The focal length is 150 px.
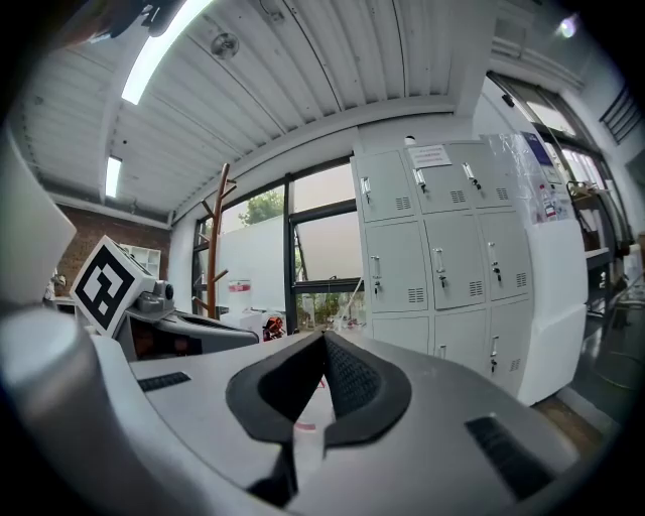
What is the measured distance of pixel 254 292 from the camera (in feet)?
6.43

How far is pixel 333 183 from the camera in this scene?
68.18 inches

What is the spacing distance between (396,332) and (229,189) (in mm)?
1017

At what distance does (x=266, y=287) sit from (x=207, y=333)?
1.92 meters

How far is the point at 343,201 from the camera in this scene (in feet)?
5.17

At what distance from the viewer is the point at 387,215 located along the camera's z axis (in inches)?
28.08

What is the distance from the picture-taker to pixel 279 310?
5.789ft

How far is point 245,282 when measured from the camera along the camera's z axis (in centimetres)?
128.5

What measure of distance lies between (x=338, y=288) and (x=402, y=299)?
89.4cm

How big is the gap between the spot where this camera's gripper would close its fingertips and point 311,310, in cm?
186.2

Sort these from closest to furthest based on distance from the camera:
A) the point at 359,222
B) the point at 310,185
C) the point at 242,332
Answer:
the point at 242,332, the point at 359,222, the point at 310,185

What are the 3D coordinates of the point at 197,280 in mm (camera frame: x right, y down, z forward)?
(-2732, 531, 2670)

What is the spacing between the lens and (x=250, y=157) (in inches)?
68.15

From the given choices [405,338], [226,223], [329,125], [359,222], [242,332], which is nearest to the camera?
[242,332]

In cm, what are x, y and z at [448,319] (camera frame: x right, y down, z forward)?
(55.6, 28.7, 53.9)

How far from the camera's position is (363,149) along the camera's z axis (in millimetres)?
1292

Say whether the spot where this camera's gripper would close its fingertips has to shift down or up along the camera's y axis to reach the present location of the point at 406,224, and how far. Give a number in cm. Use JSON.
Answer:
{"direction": "up", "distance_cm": 20.5}

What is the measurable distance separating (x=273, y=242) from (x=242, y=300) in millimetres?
891

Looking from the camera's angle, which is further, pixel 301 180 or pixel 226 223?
pixel 226 223

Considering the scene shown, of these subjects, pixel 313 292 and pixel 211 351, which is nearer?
pixel 211 351

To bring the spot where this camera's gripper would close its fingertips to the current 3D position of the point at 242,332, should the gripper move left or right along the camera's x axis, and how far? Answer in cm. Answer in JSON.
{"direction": "left", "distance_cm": 8.2}

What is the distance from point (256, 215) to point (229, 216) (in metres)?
0.76

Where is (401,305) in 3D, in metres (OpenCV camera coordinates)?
(0.351, 0.229, 0.634)

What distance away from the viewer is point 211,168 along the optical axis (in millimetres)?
1856

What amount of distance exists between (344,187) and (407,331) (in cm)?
155.6

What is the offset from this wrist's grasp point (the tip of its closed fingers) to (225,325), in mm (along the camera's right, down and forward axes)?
(-119, 34, 56)

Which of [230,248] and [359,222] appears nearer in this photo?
[359,222]
